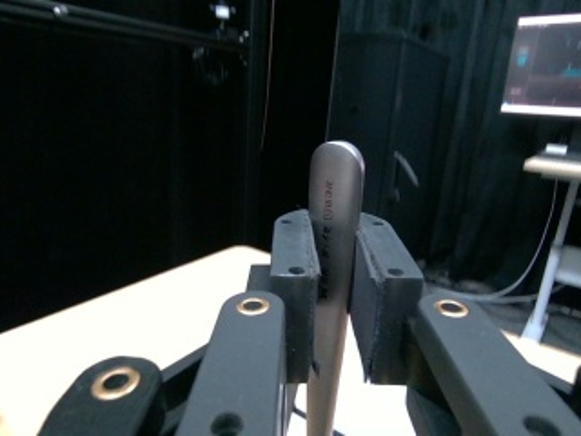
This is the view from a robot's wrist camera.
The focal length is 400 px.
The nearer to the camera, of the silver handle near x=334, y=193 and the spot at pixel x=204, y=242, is the silver handle near x=334, y=193.
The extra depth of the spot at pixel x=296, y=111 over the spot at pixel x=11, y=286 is 0.4 meters.
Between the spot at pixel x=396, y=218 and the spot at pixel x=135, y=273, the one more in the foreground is the spot at pixel x=135, y=273.
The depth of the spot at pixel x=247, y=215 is 1.6 meters.
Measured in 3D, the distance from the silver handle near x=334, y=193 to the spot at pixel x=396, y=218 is 1.7 meters.
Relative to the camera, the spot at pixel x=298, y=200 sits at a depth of 1.6 meters.
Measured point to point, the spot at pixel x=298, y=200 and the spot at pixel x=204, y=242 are 0.4 meters apart.
